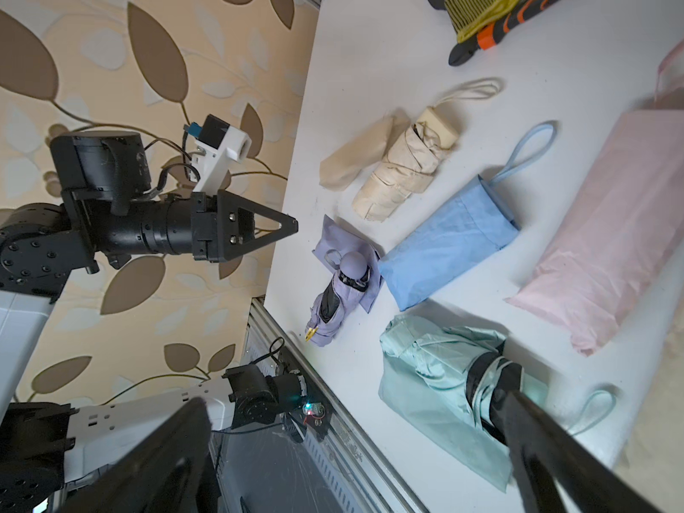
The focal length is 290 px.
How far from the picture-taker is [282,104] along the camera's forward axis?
2.334 ft

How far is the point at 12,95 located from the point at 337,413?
0.72m

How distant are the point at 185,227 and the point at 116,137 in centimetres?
9.6

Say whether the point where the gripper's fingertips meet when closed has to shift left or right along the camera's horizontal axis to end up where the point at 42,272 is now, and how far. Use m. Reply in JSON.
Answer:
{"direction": "left", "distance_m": 0.288}

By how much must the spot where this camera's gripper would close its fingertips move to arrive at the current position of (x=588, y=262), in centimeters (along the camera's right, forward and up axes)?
(18.3, 11.6, 4.5)

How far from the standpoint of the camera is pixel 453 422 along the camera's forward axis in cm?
32.0

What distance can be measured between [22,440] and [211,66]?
633mm

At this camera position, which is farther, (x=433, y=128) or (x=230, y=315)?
(x=230, y=315)

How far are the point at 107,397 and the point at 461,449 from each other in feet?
2.60

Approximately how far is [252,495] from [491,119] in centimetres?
90.0

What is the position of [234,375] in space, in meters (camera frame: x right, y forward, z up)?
(-0.187, 0.509, -0.195)

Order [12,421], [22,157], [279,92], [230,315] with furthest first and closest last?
[230,315]
[279,92]
[22,157]
[12,421]

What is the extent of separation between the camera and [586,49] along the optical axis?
251 mm

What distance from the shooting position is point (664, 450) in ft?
0.59

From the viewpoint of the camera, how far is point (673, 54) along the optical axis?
208 millimetres

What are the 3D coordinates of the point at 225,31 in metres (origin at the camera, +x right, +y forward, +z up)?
(-0.245, 0.601, 0.441)

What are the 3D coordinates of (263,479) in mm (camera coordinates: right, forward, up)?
(-182, 683, -487)

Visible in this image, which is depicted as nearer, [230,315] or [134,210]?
[134,210]

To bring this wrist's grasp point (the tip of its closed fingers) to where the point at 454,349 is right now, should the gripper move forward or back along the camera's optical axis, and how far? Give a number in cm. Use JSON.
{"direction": "forward", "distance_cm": 19.9}

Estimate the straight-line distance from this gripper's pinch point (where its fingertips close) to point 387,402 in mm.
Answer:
318

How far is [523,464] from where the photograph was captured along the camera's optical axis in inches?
3.26

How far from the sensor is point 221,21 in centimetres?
59.3

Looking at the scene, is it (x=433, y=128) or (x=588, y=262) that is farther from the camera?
(x=433, y=128)

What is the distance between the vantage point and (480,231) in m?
0.29

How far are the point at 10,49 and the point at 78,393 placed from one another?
0.62m

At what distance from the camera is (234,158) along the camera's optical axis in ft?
1.09

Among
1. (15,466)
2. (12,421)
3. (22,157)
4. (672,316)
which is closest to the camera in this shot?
(672,316)
